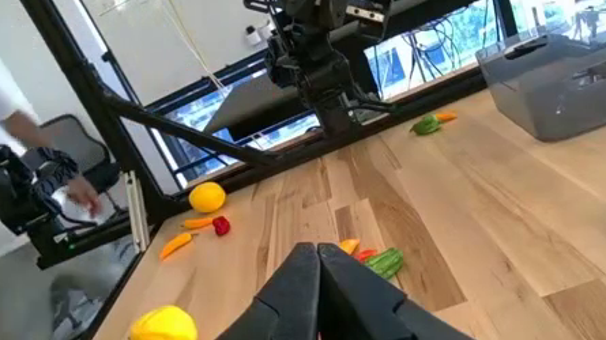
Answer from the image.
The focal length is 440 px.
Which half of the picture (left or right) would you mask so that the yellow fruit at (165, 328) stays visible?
right

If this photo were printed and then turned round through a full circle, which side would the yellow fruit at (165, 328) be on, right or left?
left

